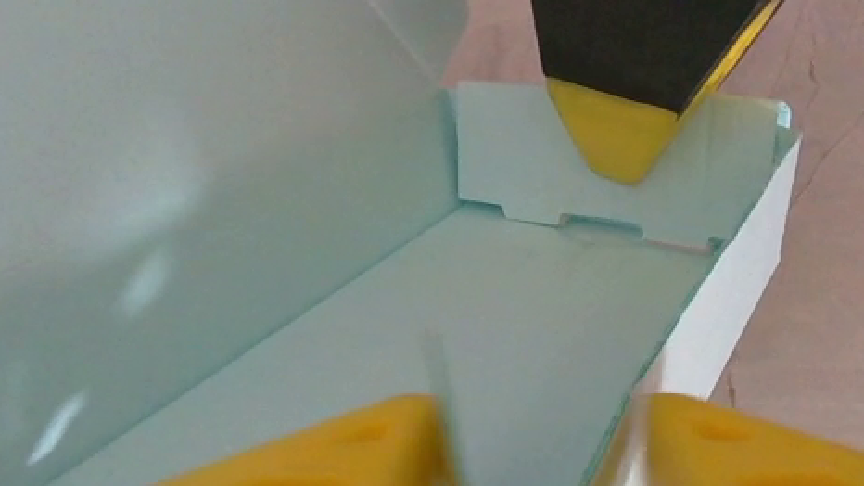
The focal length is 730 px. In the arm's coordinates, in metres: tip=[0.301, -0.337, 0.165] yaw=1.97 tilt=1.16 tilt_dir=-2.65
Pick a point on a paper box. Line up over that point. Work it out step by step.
Paper box: at (228, 197)
Where the gripper would land: below the picture
Offset right in the picture ≈ -0.081 m
Offset up in the picture ≈ 0.072 m
Picture right, in the arm's axes = (cos(yaw), sin(yaw)) = (cos(1.97), sin(1.97)) = (-0.389, 0.921)
Picture up, in the arm's axes = (-sin(yaw), cos(yaw)) = (-0.921, -0.389)
Move = offset right × picture right + offset up × picture up = -0.081 × (-0.389, 0.921) + 0.072 × (-0.921, -0.389) = (-0.035, -0.103) m
Target = tip + move = (0.301, -0.337) + (-0.035, -0.103) = (0.266, -0.440) m
Distance to move = √((-0.035)² + (-0.103)²) = 0.109 m
Already lined up (within 0.02 m)? 0.109 ≥ 0.02, so no
